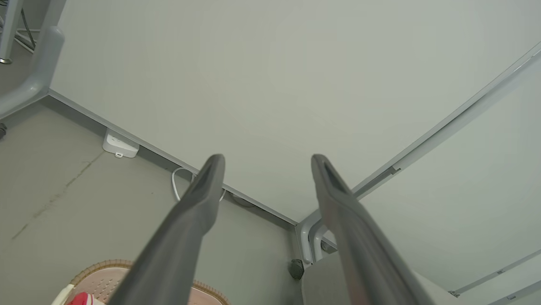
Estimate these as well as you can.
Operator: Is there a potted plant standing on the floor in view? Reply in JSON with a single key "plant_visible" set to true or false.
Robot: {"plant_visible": false}
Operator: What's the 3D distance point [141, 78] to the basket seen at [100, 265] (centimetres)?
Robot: 43.5 centimeters.
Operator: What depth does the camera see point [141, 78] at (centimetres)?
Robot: 58.8 centimeters.
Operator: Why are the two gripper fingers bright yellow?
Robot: The gripper fingers are actually grey, not yellow.
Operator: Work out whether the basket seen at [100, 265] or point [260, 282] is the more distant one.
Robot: Point [260, 282].
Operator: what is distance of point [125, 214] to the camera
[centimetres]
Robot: 59.6 centimeters.
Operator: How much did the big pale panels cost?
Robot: Can't tell from the photo.
